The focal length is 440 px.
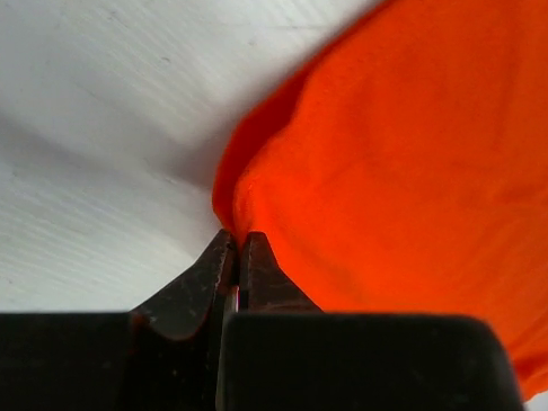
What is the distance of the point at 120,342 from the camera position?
37mm

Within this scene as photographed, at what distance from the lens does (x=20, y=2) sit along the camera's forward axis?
0.330ft

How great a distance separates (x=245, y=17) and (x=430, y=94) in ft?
0.26

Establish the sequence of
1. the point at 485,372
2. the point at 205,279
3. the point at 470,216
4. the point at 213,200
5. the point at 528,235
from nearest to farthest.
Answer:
the point at 485,372, the point at 205,279, the point at 213,200, the point at 470,216, the point at 528,235

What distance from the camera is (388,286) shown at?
256mm

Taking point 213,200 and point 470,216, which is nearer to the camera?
point 213,200

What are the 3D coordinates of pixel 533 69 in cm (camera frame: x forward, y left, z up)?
(17.9, -10.5, 5.5)

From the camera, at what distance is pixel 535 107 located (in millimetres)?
195

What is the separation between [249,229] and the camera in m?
0.17

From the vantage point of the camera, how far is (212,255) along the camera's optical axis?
0.12 meters

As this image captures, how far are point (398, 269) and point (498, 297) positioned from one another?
129mm

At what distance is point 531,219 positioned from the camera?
10.42 inches

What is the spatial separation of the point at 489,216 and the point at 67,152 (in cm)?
21.5

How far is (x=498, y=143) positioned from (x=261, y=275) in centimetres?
15.3

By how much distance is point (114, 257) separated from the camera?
0.17 m

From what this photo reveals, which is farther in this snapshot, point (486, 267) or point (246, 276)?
point (486, 267)

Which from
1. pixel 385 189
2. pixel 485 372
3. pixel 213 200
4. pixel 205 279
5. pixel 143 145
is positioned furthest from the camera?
pixel 385 189

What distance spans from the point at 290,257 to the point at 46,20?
13.3 cm

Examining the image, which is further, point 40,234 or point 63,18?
point 40,234

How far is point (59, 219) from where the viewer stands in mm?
146

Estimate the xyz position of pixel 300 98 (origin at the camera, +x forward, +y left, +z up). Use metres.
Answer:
(0.145, -0.009, 0.035)

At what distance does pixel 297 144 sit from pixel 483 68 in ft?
0.26

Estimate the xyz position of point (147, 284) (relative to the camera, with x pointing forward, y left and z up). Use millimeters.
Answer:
(184, 53, -33)
